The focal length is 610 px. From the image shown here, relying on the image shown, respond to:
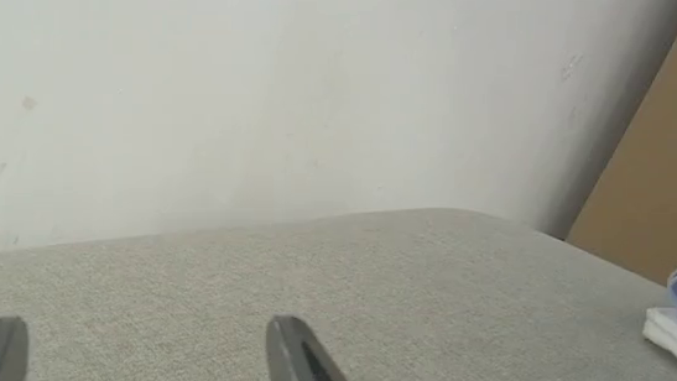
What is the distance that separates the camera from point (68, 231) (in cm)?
45.9

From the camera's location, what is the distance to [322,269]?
32.9 cm

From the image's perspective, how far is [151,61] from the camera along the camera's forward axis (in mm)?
454

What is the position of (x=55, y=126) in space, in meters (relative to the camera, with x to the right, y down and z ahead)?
(-0.205, -0.049, 0.421)

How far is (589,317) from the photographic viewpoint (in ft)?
1.17

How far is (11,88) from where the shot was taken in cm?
39.0

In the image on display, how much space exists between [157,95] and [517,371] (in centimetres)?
32.1

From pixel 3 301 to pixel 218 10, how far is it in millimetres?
313

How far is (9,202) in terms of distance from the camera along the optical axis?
0.42 meters

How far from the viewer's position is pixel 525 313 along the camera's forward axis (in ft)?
1.11

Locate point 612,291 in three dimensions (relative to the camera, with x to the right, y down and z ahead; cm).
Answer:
(15.2, 6.0, 39.7)

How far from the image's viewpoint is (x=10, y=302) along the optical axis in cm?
22.7

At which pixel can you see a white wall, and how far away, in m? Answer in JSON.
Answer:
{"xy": [0, 3], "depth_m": 0.363}

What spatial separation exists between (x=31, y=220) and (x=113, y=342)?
0.27 meters
